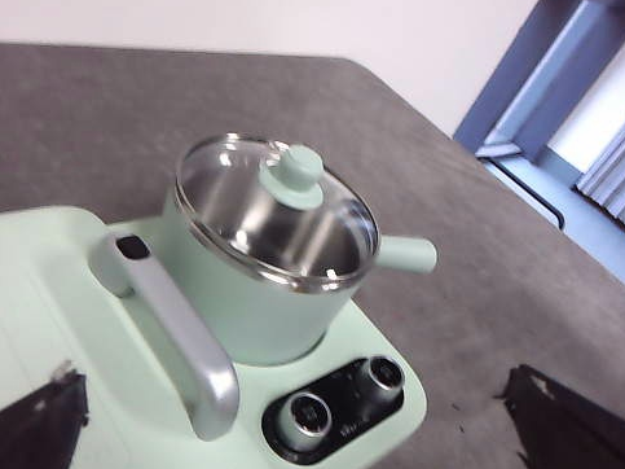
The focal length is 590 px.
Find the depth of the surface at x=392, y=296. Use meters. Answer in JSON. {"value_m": 0.645}
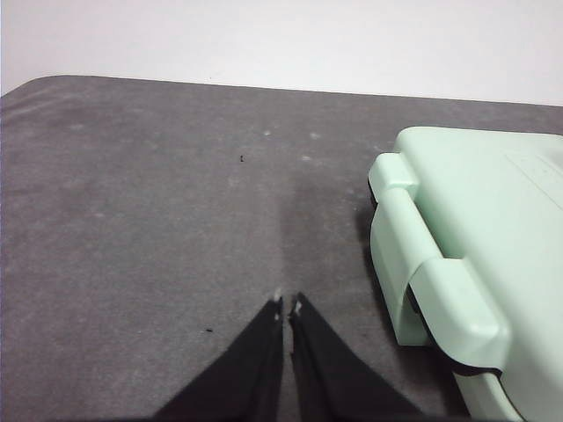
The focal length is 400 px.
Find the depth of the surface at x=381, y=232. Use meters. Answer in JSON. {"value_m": 0.271}
